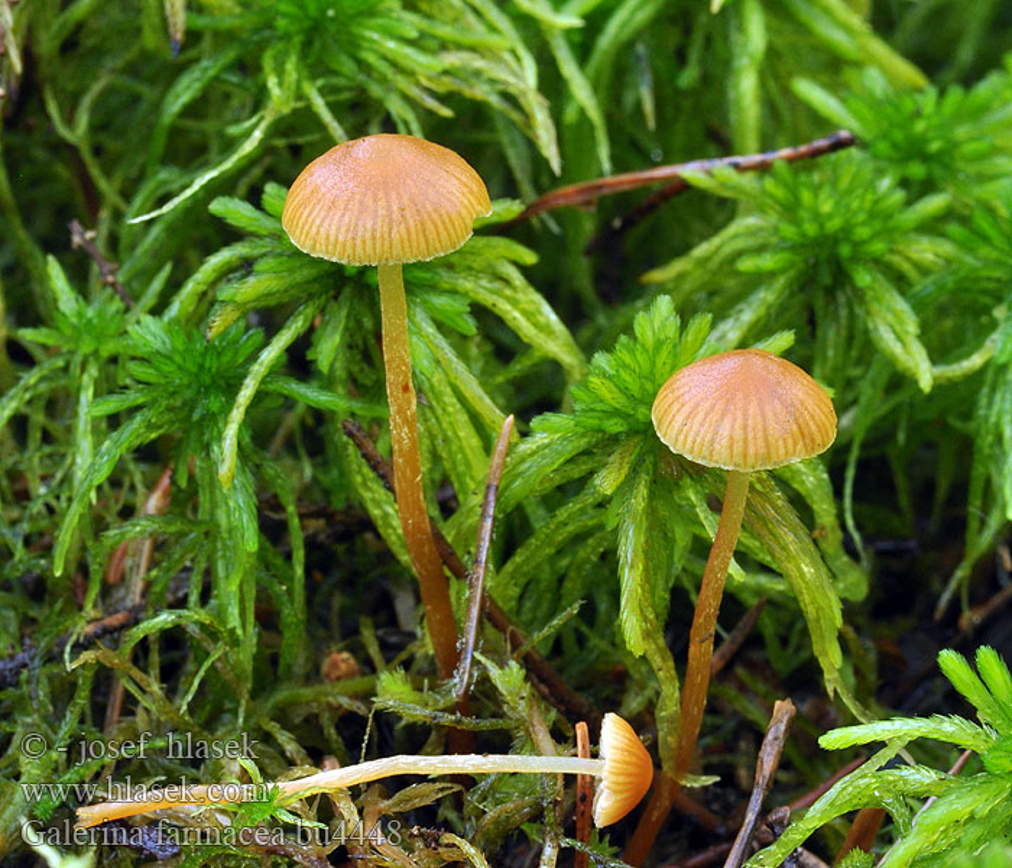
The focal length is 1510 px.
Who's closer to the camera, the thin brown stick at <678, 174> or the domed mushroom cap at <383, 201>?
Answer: Going with the domed mushroom cap.
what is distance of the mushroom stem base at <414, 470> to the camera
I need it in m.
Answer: Looks like 0.104 m.
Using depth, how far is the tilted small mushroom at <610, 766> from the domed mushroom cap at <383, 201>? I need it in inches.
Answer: 1.5 in
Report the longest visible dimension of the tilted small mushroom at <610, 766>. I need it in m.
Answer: It's about 0.036 m long.
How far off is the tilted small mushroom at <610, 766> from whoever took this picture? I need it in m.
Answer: It's 0.093 m away.
